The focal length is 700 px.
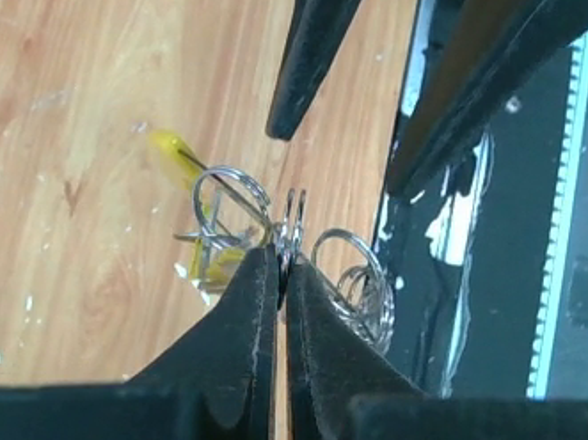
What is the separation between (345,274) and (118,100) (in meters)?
0.195

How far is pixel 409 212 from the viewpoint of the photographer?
0.476 m

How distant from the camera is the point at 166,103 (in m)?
0.474

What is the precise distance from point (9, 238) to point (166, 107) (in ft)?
0.444

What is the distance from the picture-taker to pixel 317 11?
11.6cm

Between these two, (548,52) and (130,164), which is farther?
(130,164)

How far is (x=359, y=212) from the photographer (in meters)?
0.474

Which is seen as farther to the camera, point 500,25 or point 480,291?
point 480,291

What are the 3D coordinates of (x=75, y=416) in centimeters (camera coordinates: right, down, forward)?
(-1.1, 1.0, 3.4)

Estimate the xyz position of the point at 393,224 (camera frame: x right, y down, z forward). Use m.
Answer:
(0.067, 0.003, 0.475)

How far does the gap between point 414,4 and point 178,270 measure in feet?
0.829

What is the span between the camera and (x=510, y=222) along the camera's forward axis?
0.478m

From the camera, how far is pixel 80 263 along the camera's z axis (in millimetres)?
457

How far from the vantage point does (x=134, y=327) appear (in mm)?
455

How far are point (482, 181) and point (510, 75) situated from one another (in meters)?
0.374

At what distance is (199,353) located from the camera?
0.090 metres

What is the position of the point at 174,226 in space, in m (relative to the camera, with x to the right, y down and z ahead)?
(-0.080, 0.004, 0.464)

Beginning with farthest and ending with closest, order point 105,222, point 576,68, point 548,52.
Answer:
1. point 576,68
2. point 105,222
3. point 548,52

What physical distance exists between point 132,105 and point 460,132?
14.89 inches

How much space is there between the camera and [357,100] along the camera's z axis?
1.586ft

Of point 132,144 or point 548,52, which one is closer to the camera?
point 548,52

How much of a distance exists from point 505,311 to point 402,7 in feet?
0.738

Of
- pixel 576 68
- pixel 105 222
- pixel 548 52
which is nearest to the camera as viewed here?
pixel 548 52
